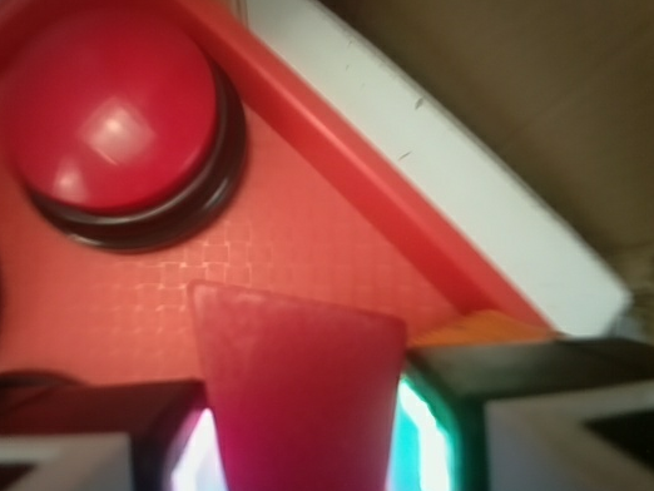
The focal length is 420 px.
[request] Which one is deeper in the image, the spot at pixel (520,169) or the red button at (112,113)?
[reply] the spot at pixel (520,169)
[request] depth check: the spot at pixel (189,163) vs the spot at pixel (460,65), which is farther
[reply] the spot at pixel (460,65)
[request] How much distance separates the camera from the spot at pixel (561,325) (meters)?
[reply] ~0.171 m
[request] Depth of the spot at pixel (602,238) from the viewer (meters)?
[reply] ~0.180 m
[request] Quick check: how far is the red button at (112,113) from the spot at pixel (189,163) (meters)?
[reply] ~0.030 m
